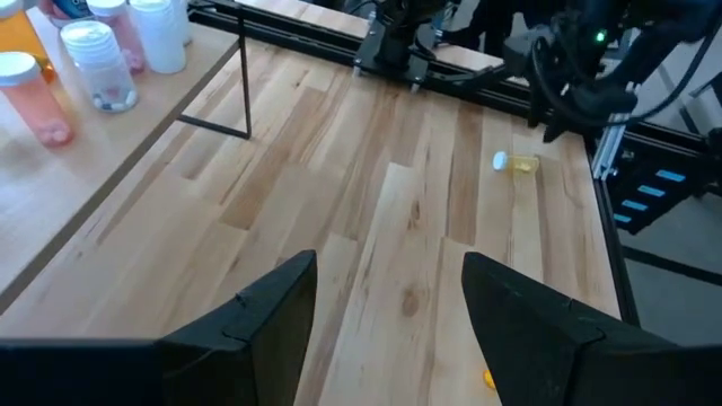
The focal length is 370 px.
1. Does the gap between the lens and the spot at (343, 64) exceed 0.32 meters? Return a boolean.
True
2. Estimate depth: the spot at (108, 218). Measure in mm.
Approximately 402 millimeters
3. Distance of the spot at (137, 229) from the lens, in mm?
Approximately 399 millimeters
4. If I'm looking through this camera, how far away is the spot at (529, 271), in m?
Approximately 0.453 meters
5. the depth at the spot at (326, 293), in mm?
Approximately 394 millimeters
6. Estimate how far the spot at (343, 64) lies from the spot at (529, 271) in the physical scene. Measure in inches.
Approximately 18.1 inches
